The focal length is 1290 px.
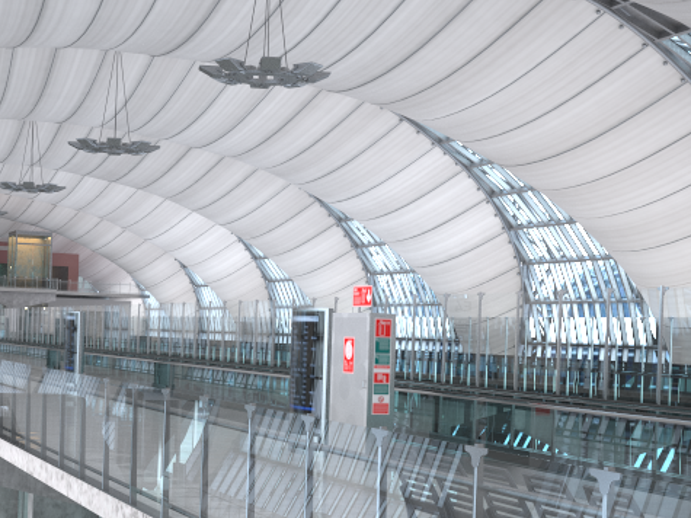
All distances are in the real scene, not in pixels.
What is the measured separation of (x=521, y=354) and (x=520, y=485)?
1163 centimetres

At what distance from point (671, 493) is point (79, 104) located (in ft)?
195

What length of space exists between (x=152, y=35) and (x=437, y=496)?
41613 mm

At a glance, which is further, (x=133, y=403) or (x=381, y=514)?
(x=133, y=403)

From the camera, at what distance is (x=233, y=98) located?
204ft

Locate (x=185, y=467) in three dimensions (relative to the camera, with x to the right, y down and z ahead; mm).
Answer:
(-1216, 1587, 9687)

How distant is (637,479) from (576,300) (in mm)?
11332

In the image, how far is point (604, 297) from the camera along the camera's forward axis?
1549 centimetres

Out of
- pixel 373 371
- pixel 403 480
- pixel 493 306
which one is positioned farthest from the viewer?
pixel 493 306

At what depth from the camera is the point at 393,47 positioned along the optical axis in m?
47.1

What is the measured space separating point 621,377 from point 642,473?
9.69 ft

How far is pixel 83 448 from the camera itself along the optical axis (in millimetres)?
12703

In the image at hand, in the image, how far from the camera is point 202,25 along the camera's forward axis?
1784 inches

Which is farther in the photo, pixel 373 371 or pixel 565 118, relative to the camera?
pixel 565 118

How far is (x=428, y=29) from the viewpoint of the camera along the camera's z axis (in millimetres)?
46096

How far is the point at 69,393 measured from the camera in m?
13.4

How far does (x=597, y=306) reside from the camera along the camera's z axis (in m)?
15.6

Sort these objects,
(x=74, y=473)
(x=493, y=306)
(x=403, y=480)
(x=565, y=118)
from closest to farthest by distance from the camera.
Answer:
(x=403, y=480) → (x=74, y=473) → (x=493, y=306) → (x=565, y=118)

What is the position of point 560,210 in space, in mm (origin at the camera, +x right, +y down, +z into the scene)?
(10349, -2312, 63369)

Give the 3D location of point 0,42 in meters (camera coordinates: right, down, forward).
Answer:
(-12.24, -7.66, 45.55)

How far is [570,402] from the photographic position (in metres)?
15.5

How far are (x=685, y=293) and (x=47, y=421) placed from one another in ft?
23.6
